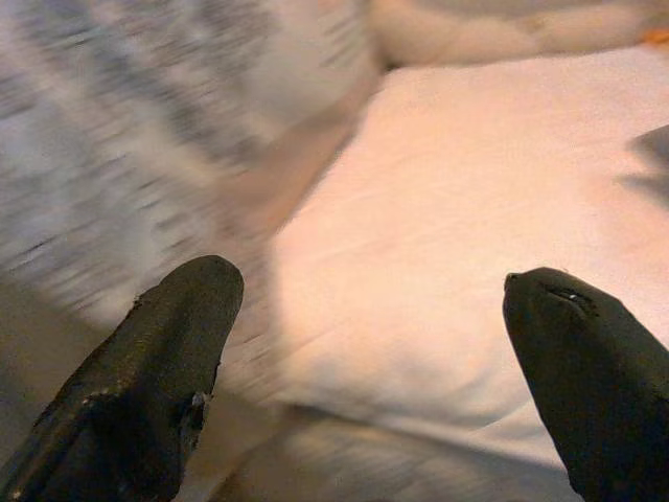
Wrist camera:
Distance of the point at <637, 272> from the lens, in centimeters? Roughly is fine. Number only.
40
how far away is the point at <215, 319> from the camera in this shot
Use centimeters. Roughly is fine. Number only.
9
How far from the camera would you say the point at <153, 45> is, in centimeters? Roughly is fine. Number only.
39
